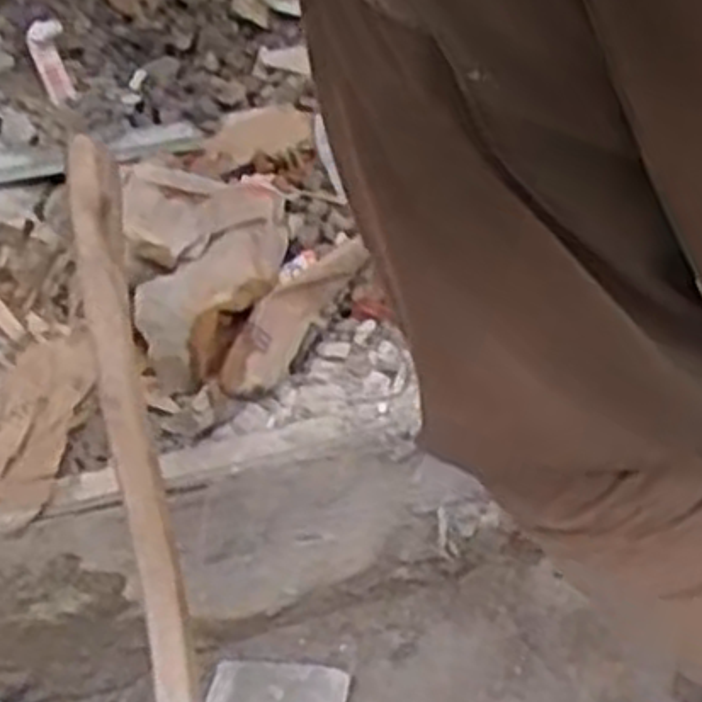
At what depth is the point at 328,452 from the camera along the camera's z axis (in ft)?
3.96

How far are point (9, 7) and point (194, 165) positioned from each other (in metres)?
0.27

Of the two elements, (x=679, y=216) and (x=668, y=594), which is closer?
(x=679, y=216)

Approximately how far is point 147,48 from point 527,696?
0.85 m

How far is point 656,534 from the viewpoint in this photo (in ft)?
1.31

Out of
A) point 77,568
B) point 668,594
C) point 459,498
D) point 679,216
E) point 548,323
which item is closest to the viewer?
point 679,216

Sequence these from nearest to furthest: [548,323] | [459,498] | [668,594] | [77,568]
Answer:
1. [548,323]
2. [668,594]
3. [77,568]
4. [459,498]

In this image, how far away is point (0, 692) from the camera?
51.17 inches

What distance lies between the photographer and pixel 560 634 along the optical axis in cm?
138.8

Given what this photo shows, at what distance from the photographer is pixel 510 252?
31.3 centimetres

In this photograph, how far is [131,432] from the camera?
100.1cm

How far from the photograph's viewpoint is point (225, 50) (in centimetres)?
140.4

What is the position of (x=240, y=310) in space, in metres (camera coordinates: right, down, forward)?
(-0.116, -0.043, 1.280)

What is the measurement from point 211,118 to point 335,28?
3.604 feet

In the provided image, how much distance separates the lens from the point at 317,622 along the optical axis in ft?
4.54

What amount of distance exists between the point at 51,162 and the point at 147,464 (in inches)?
18.93

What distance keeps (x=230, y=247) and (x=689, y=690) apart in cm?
70.4

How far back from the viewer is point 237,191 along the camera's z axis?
1310 mm

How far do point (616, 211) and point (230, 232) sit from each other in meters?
1.00

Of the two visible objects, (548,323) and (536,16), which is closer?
(536,16)

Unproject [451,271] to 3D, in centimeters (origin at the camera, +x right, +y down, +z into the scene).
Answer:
(2.7, -2.1, 32.1)

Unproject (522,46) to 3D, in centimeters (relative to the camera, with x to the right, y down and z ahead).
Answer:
(3.8, -6.6, 26.2)
